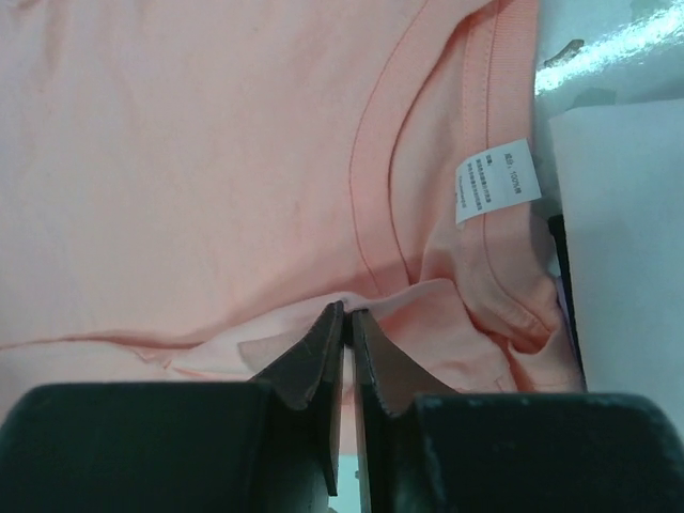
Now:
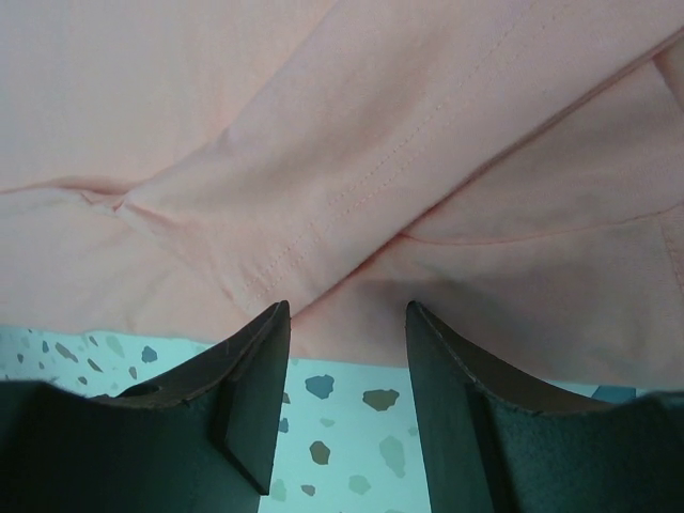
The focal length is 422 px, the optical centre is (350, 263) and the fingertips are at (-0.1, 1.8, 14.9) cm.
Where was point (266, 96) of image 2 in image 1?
[267, 292]
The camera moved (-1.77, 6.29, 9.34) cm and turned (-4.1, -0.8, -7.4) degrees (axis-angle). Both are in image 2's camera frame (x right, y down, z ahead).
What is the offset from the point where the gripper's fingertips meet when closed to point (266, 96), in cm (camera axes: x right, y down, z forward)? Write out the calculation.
Same point in image 1: (267, 292)
Lens distortion: small
With the camera's turn undone = (267, 292) rotated by (4.1, 0.8, 7.4) degrees = (272, 251)
Shift in y = 251 - 96 = 155 px
Pixels from centre = 251 - 263 = -12 px
Depth = (focal length * move down - pixels from centre * move ahead) / shift = (422 * 6.29 - (-12) * 9.34) / 155 = (2654.38 - (-112.08)) / 155 = 2766.46 / 155 = 17.8 cm
Right of the camera = (x - centre x) * depth / focal length = (266 - 350) * 17.8 / 422 = -3.5 cm
Down from the camera = (y - centre y) * depth / focal length = (96 - 263) * 17.8 / 422 = -7.0 cm
From the fingertips = (right, down, depth) - fingertips = (-3.5, -7.0, 17.8) - (-0.1, 1.8, 14.9) = (-3.4, -8.8, 2.9) cm
Would closing now pinch that exact spot? no
